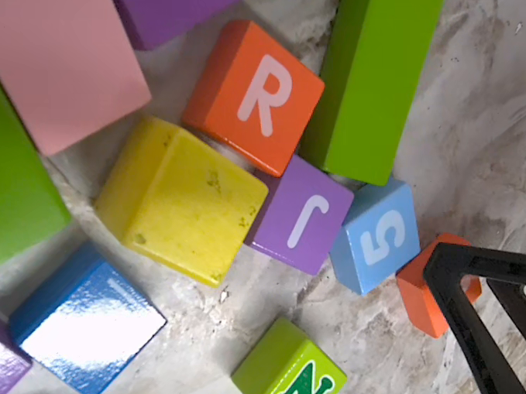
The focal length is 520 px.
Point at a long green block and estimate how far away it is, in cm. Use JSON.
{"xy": [387, 18], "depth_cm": 15.5}
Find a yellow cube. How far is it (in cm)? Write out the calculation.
Position in the image: (180, 203)
Edge pixels: (114, 166), (245, 235)
Apparent size = √((245 - 114)² + (235 - 166)²) = 148 px
Real size ≈ 3.7 cm
Distance = focal length · real size / apparent size = 520 · 3.7 / 148 = 13.0 cm
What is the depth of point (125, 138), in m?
0.140
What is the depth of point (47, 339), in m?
0.132
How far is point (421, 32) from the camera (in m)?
0.163
